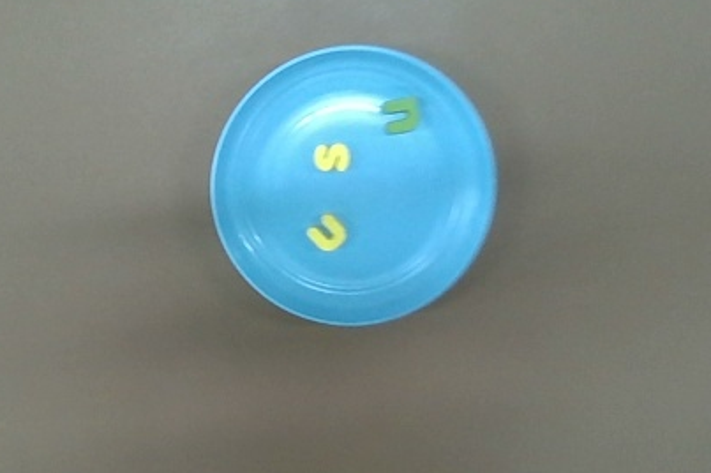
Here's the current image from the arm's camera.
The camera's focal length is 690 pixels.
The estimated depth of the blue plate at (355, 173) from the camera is 49.3 cm.
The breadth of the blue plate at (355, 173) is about 19.7 cm.
